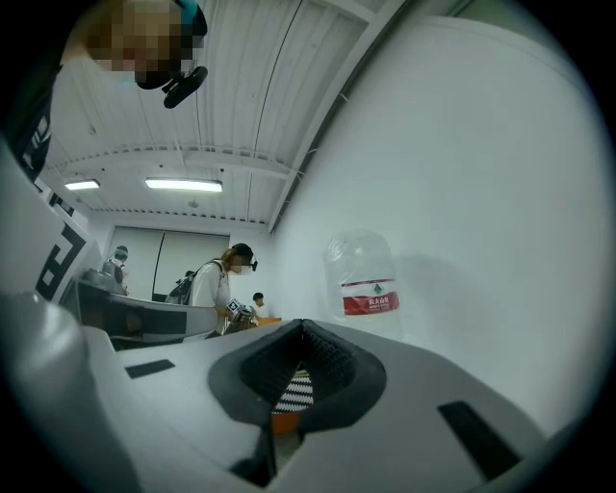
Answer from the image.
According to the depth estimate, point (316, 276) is 1.30 metres from the camera.
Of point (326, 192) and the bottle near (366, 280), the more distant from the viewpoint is point (326, 192).
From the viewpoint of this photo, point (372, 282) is 0.42 metres away.
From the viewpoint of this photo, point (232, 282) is 2.86 metres away.
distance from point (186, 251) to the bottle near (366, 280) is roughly 3.79 metres
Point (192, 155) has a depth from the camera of 1.41 metres.
